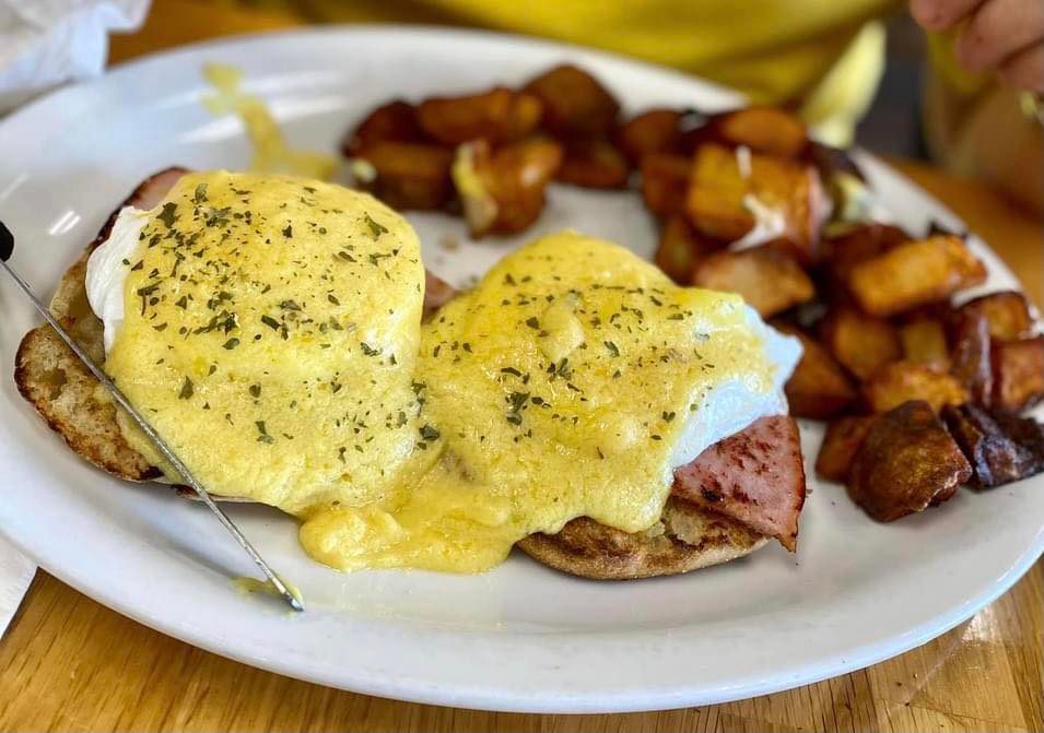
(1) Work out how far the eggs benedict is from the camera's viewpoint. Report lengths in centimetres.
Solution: 34.8 centimetres
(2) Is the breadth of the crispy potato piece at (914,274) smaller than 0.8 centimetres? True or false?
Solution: False
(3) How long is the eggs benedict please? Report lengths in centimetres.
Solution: 19.4 centimetres
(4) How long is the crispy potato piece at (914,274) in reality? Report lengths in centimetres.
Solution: 4.0 centimetres
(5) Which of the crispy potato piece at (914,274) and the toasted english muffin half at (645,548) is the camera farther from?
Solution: The crispy potato piece
